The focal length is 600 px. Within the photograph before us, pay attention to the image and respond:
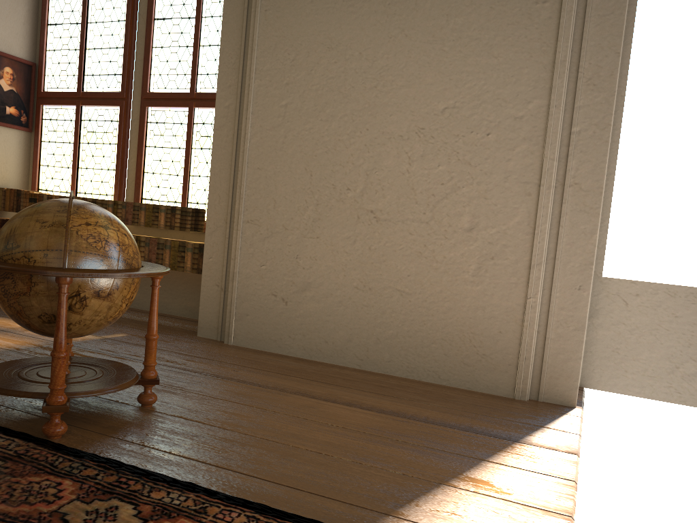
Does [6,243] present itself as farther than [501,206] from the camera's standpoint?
No

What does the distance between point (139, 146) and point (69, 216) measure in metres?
4.81

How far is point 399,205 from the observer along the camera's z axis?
5.77 m

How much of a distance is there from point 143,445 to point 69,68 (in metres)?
6.97

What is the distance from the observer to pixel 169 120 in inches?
313

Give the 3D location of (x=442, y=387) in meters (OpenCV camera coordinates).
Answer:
(0.86, 1.05, 5.56)

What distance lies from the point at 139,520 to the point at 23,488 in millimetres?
636

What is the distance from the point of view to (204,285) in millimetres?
6754

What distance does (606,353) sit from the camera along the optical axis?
19.8 feet

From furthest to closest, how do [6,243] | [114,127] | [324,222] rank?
[114,127] → [324,222] → [6,243]

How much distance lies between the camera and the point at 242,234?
21.1ft

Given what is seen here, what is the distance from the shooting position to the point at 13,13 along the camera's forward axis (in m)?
8.43

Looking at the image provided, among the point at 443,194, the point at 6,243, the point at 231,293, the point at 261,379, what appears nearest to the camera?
the point at 6,243

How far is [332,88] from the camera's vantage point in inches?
236

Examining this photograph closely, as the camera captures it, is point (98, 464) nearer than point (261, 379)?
Yes

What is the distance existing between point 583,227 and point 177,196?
5101 millimetres

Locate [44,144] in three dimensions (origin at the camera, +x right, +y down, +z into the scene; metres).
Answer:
(-4.44, -1.88, 8.81)

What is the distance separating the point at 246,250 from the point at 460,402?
2.77 m

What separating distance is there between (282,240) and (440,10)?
2.68 meters

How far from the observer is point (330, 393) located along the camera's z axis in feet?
16.4

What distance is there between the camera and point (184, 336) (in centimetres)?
672

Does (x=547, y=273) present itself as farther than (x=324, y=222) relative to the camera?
No

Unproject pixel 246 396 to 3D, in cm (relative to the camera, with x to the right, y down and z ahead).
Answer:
(-79, 95, 468)
